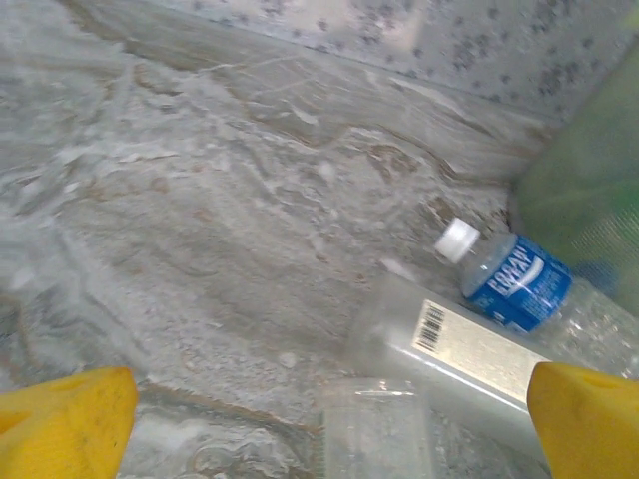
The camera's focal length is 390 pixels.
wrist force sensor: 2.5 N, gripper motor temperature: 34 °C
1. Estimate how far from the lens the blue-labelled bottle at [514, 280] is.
That's 0.264 meters.
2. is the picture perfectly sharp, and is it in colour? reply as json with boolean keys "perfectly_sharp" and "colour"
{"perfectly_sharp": false, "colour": true}
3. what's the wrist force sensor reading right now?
the wrist force sensor reads 2.5 N.
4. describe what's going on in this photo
a gripper with yellow fingertips is over a grey-brown marbled surface. at the lower right there's a clear bottle with a blue label and white cap, a greyish container with a barcode label, and a clear plastic item. a greenish mesh-like object stands at the right, and a pale patterned surface runs along the top.
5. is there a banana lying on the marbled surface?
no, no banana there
